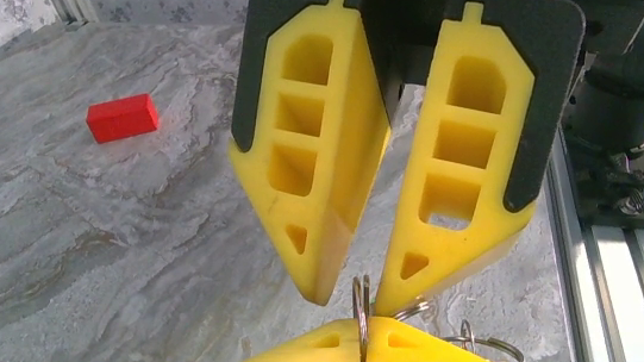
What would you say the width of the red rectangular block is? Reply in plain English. That'd be about 4 cm.
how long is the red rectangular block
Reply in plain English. My estimate is 7 cm.
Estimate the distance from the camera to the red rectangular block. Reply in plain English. The depth is 46 cm.
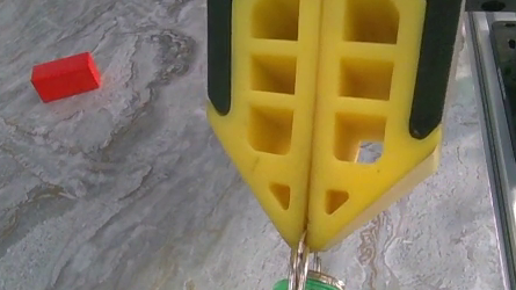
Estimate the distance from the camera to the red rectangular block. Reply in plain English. The depth is 46 cm.
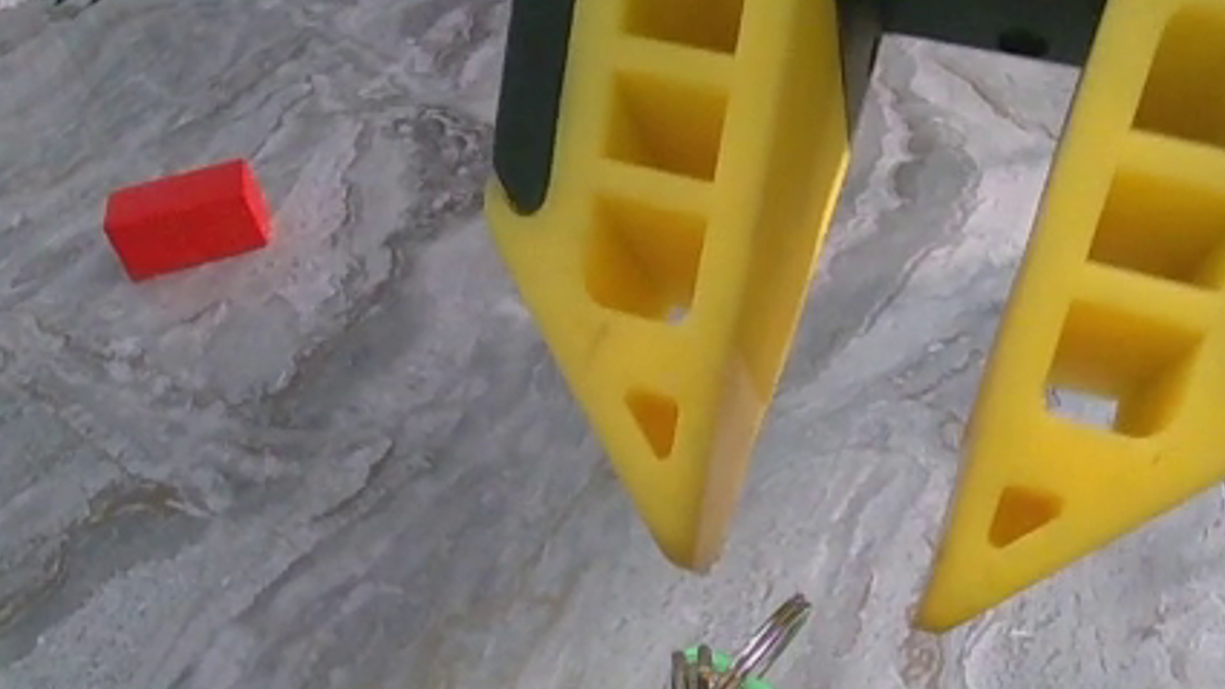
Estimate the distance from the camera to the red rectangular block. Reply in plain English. The depth is 48 cm.
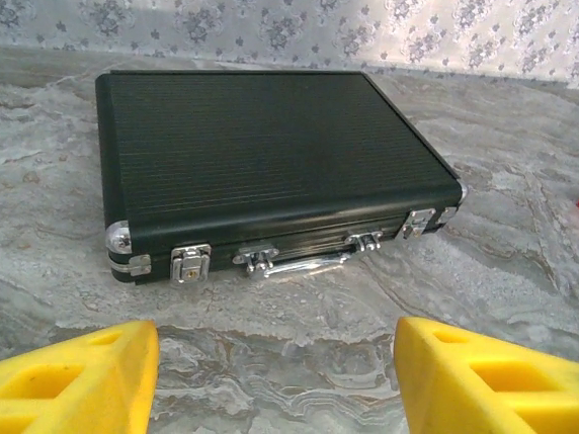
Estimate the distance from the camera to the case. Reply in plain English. The depth is 31 cm.
